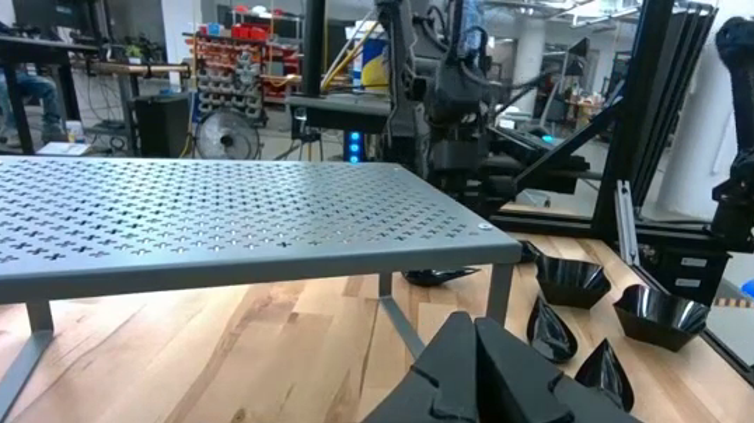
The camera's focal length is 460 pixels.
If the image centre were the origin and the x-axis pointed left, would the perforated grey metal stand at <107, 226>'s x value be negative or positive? positive
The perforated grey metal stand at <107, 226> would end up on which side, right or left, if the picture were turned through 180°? right
